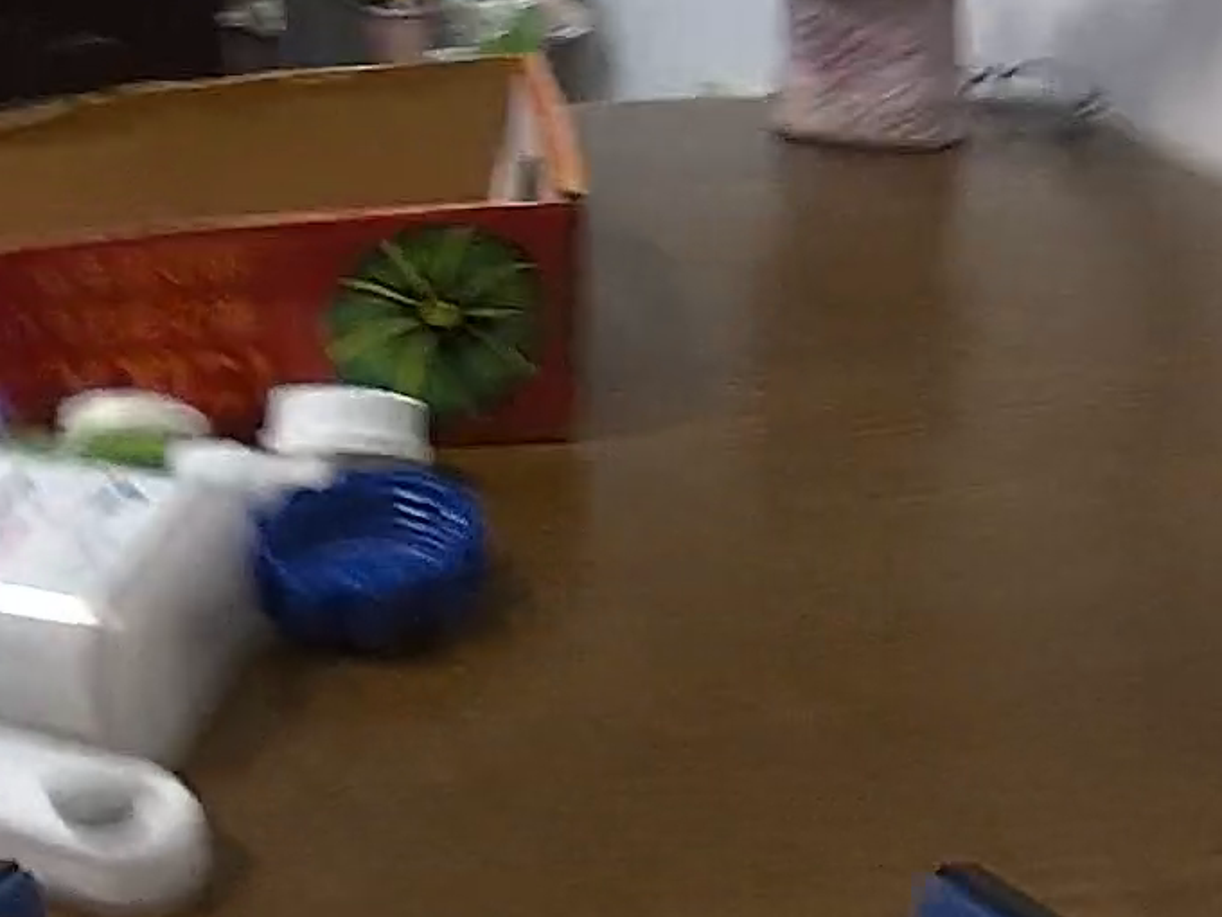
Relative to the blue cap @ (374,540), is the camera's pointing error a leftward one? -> No
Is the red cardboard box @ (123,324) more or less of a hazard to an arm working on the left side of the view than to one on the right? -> More
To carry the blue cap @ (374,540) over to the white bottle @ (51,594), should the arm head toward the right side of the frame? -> No
